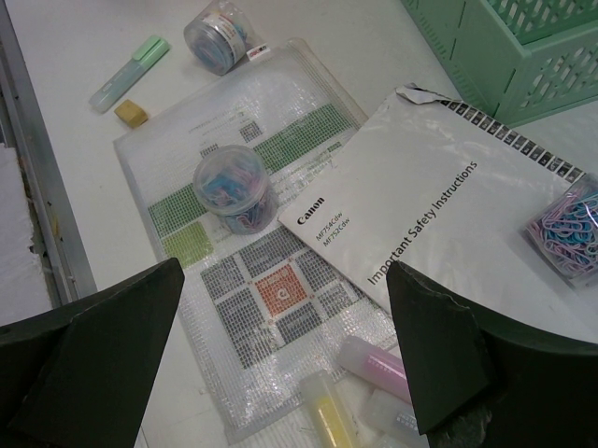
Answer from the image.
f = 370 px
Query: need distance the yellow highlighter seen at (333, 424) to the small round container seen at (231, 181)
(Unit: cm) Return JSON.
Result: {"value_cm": 19.6}
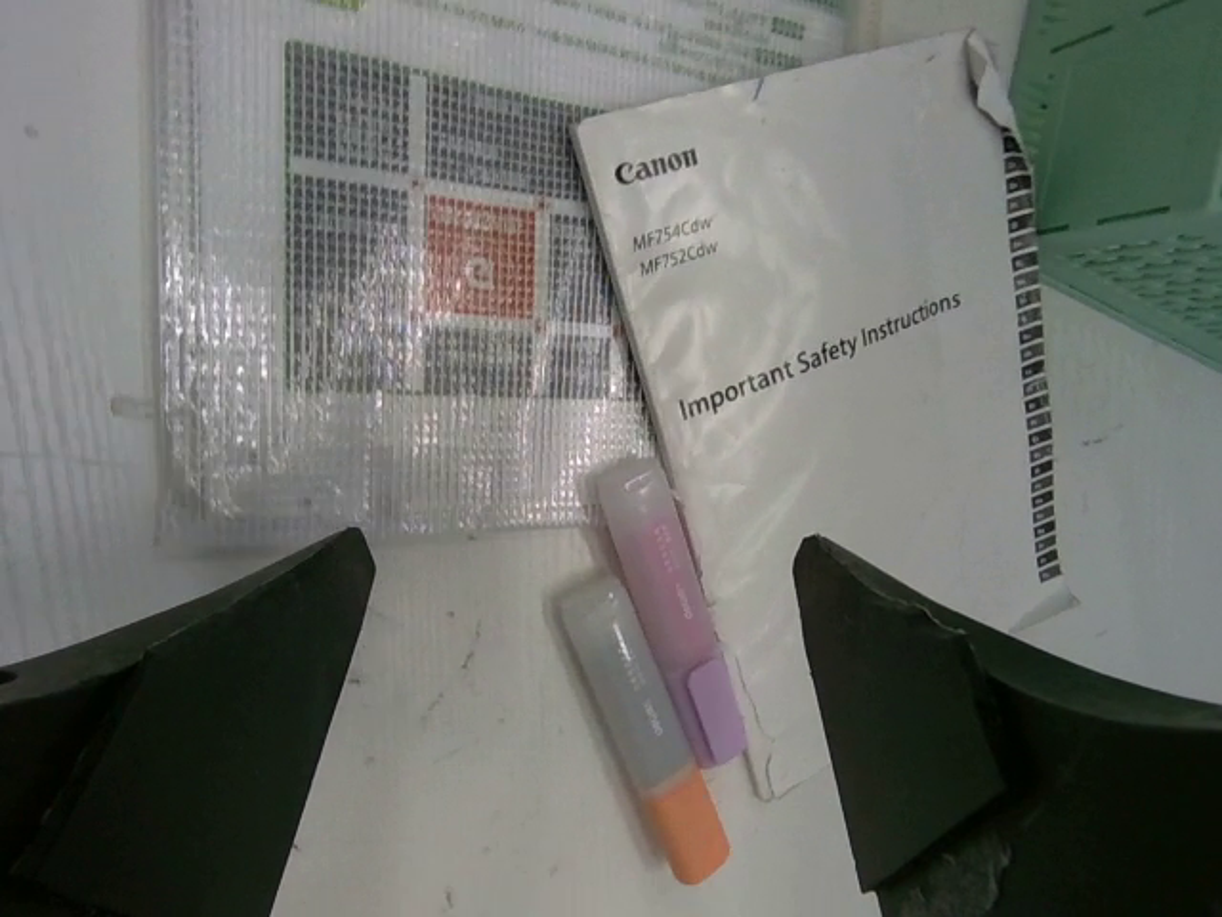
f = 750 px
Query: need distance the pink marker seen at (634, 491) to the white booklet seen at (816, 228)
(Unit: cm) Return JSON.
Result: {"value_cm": 11.3}
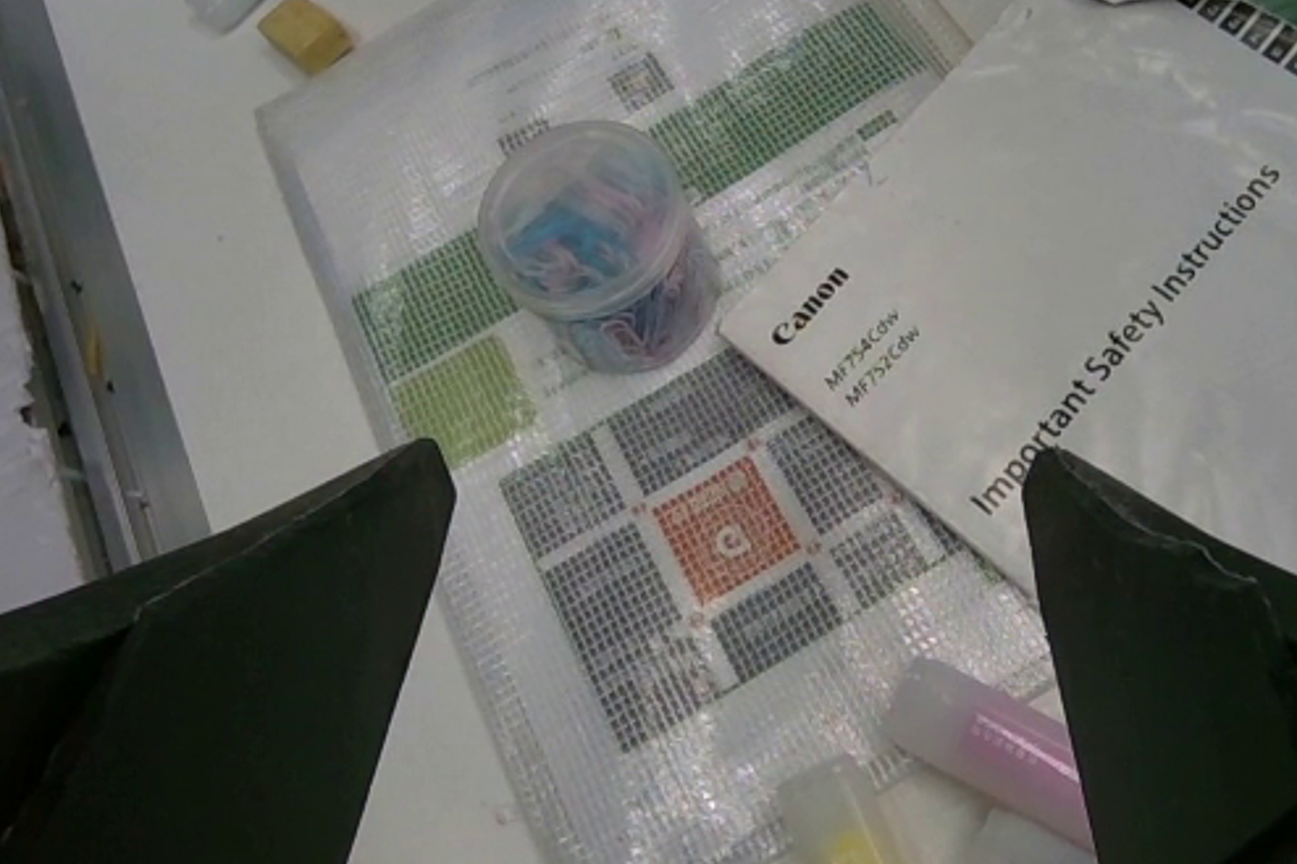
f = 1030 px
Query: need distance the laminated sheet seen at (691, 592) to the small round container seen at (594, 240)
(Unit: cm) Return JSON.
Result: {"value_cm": 10.5}
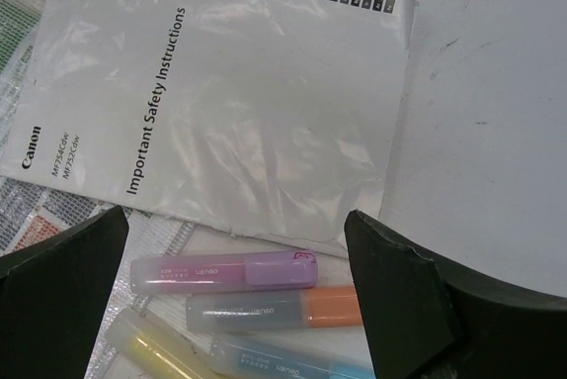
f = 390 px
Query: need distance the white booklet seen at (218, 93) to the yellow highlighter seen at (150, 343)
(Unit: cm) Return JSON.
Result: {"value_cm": 16.6}
